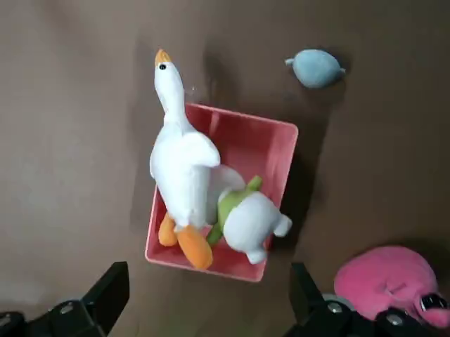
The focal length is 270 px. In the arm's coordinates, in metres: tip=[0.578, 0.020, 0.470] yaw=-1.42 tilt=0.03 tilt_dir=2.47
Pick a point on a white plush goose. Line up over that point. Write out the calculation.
White plush goose: pixel (183, 157)
Going straight down, the gripper lands at: (227, 168)
Offset right in the picture ~ -0.065 m
Offset up in the picture ~ 0.036 m
Picture right, in the arm's axes = (cos(yaw), sin(yaw)) = (cos(-1.42), sin(-1.42)) = (0.150, -0.989)
Picture up, in the arm's axes = (-sin(yaw), cos(yaw)) = (0.989, 0.150)
Move = offset right * picture right + offset up * picture up = -0.065 * (0.150, -0.989) + 0.036 * (0.989, 0.150) = (0.026, 0.070) m
Goal = tip + move = (0.578, 0.020) + (0.026, 0.070) = (0.604, 0.090) m
Distance to move = sqrt(0.026**2 + 0.070**2) = 0.075 m
Already lined up (within 0.02 m)? 0.075 >= 0.02, so no
